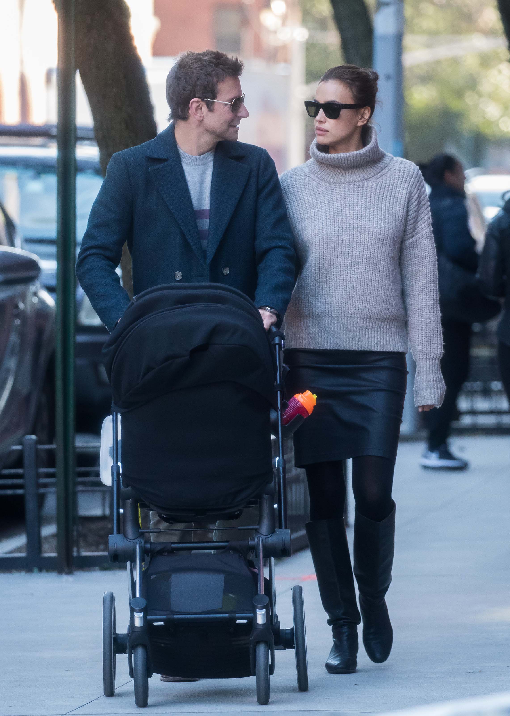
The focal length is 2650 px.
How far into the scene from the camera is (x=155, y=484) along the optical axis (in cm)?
765

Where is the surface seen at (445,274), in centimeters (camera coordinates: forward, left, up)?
(1798, -130, 57)

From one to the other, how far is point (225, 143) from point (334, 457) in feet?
3.59

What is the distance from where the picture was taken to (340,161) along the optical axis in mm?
8867

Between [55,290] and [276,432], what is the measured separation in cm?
922

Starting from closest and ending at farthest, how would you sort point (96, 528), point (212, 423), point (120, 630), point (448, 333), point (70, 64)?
point (212, 423)
point (120, 630)
point (70, 64)
point (96, 528)
point (448, 333)

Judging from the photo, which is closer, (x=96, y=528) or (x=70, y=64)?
(x=70, y=64)

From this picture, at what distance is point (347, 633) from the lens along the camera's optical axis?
884 cm

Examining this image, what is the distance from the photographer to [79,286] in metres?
16.8

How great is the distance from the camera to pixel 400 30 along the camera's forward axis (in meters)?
21.5

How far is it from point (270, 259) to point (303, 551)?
18.0 feet

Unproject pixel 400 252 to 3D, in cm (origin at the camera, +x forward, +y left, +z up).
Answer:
(909, -50, 36)

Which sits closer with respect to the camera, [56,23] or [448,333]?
[56,23]

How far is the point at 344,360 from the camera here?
8.86 m

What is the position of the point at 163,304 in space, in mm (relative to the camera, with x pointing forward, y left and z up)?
(7707, 267, 156)

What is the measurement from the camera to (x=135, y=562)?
796 cm

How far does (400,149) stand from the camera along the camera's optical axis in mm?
21187

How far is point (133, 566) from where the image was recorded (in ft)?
26.3

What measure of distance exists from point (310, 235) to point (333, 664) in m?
1.44

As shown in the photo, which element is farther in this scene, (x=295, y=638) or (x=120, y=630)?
(x=120, y=630)

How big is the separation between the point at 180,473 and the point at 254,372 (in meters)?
0.36

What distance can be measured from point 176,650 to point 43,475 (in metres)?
7.91

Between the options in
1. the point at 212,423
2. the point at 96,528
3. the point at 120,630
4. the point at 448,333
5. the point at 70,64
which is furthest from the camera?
the point at 448,333
